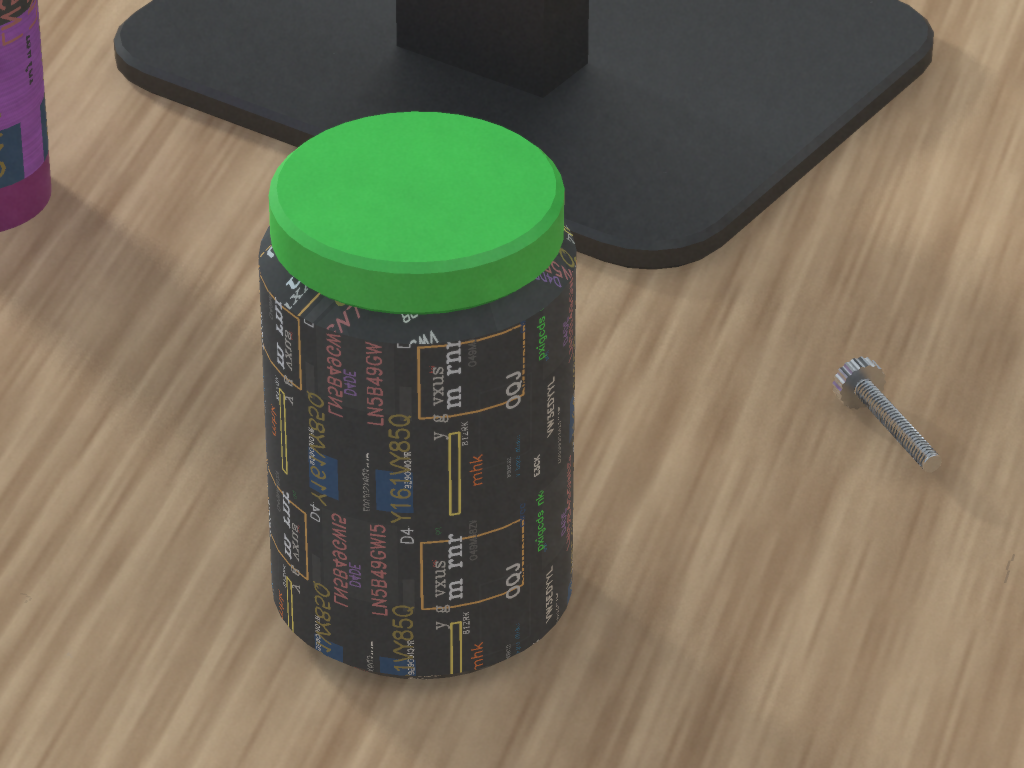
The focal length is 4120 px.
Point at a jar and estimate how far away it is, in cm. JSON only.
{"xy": [419, 393], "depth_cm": 98.8}
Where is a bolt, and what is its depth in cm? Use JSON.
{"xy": [867, 392], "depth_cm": 113.4}
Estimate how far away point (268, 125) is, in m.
1.254
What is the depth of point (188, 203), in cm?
122.9
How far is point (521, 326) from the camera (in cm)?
98.8
